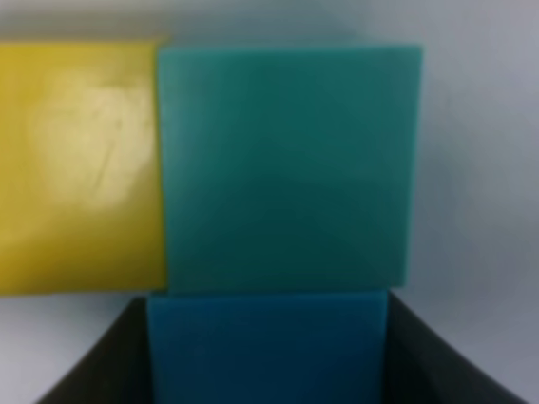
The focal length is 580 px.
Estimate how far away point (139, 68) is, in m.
0.086
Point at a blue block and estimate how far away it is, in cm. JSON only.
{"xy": [268, 348], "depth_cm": 10.1}
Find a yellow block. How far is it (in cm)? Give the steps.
Location: (46, 166)
Edges: (44, 43), (48, 293)
Span in the image = sqrt((48 - 44)^2 + (293 - 43)^2) = 250 px
Real span: about 3.9 cm
Distance from the camera = focal length * real span / span in the image = 580 * 3.9 / 250 = 9.0 cm
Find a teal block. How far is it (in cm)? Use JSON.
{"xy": [287, 166], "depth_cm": 9.1}
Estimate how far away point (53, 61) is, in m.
0.085
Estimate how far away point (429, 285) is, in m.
0.140
